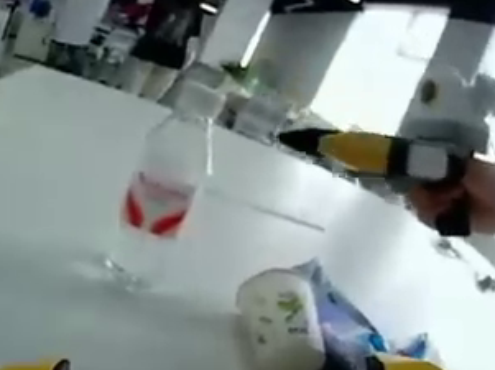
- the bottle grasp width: 4.9 cm
